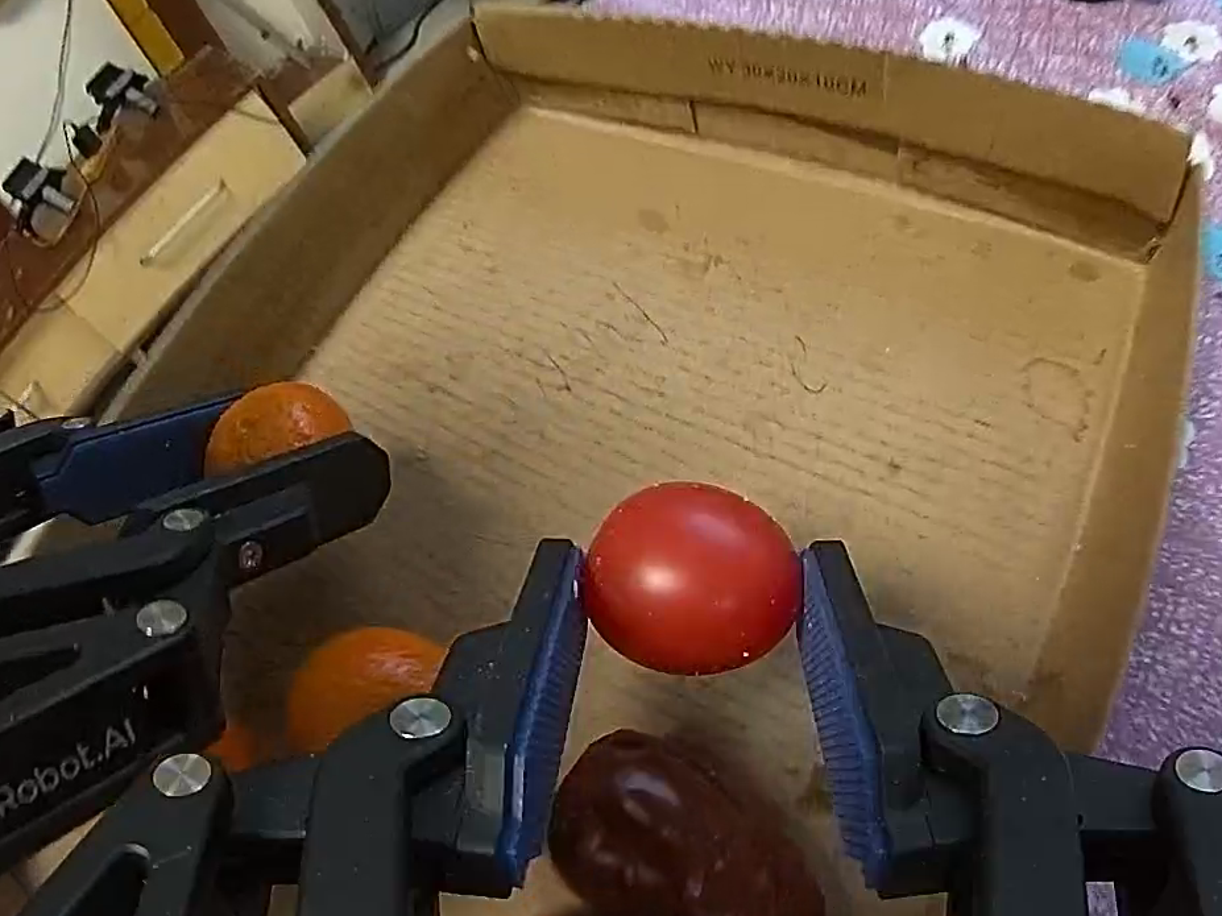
Input: Which of the dark red date and the tray is the camera farther from?
Output: The tray
Input: Looking at the picture, what's the actual width of the red tomato?
Output: 3.1 cm
Input: How long would a straight line from the tray near x=1180, y=291 to the red tomato near x=692, y=577 be?
Output: 10.8 cm
Input: How much distance separates the camera from the red tomato?
Output: 10.6 cm
